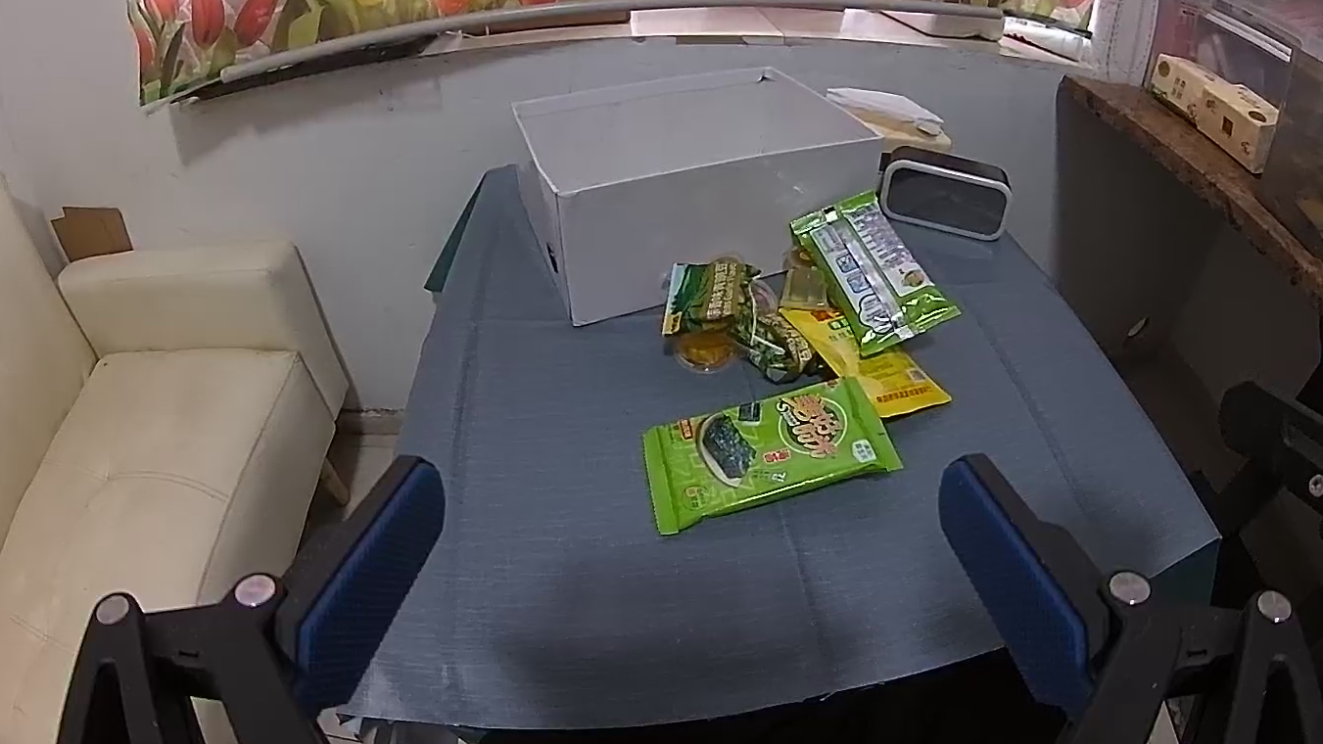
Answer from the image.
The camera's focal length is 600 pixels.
(1) How far apart are the yellow packet at <894, 383> and the green seaweed packet at <785, 444> in real space, point to point?
Solution: 0.101 m.
(2) Of the green seaweed packet at <785, 444> and the white box at <638, 179>, which lies nearer to the camera?
Solution: The green seaweed packet.
(3) real length of the green seaweed packet at <785, 444>?
Solution: 0.150 m.
(4) What's the depth of the yellow packet at <894, 383> in this frame?
Solution: 0.405 m.
